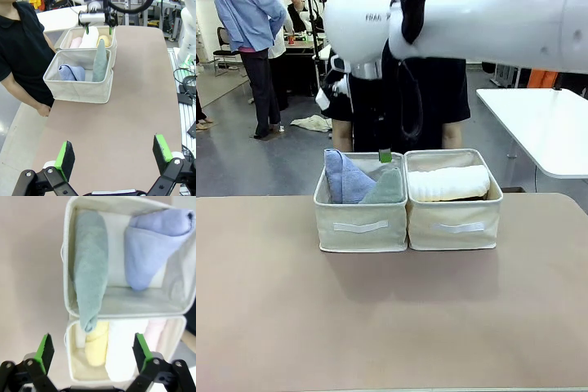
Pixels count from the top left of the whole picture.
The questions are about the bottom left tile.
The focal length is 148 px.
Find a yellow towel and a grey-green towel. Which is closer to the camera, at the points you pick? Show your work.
Yellow towel: at (96, 345), depth: about 39.5 cm
Grey-green towel: at (90, 274), depth: about 23.9 cm
Compare the depths: 23.9 < 39.5
Closer: grey-green towel
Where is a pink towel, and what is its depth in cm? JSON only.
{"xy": [154, 331], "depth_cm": 39.1}
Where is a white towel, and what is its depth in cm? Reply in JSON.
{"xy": [124, 349], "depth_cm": 34.0}
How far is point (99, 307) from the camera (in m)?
0.222
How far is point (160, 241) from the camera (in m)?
0.213
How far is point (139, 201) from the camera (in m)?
0.190
